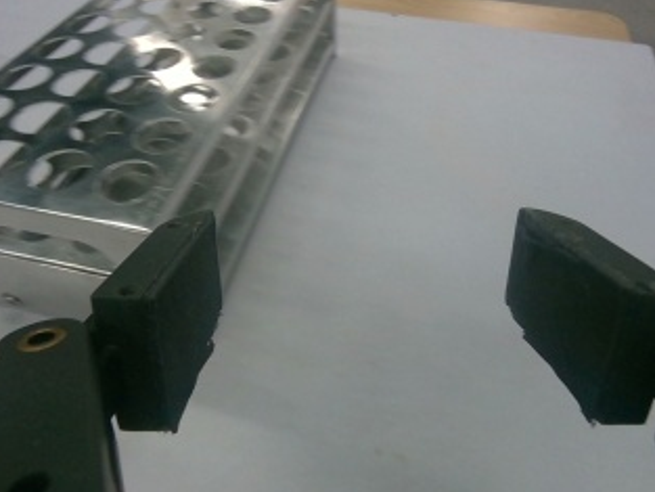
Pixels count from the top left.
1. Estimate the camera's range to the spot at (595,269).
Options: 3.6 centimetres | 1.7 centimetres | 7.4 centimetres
7.4 centimetres
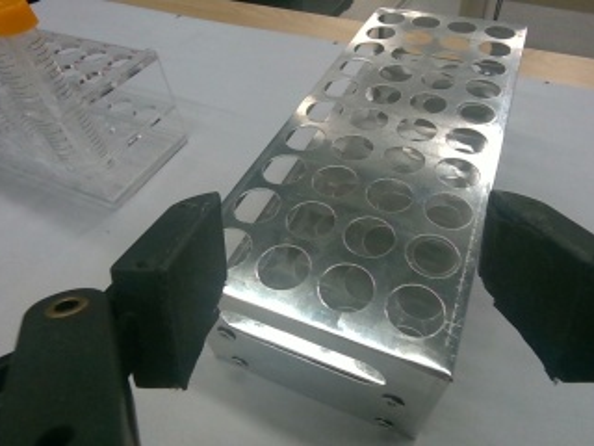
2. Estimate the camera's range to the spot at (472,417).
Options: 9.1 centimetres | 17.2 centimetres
17.2 centimetres
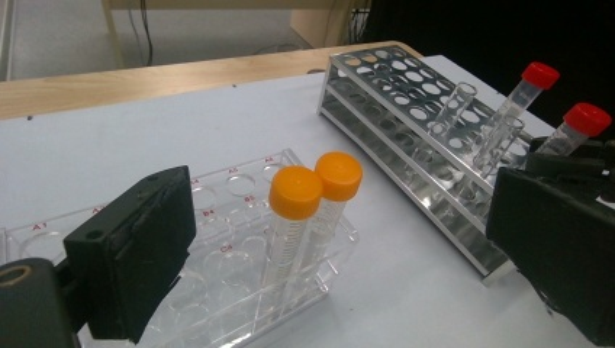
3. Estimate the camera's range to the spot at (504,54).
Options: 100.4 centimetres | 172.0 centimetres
100.4 centimetres
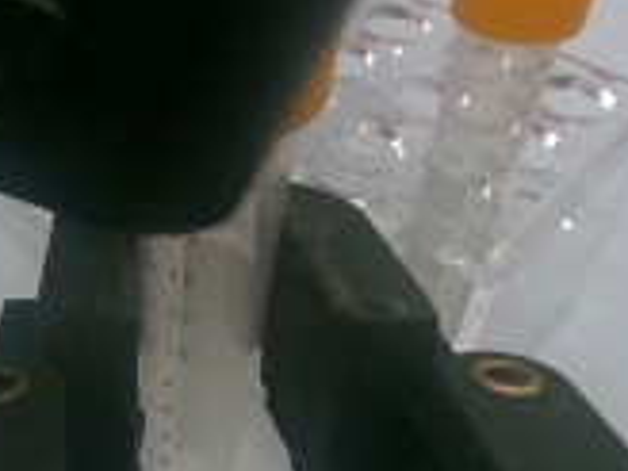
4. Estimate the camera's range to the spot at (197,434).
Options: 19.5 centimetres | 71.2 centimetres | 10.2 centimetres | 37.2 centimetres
10.2 centimetres
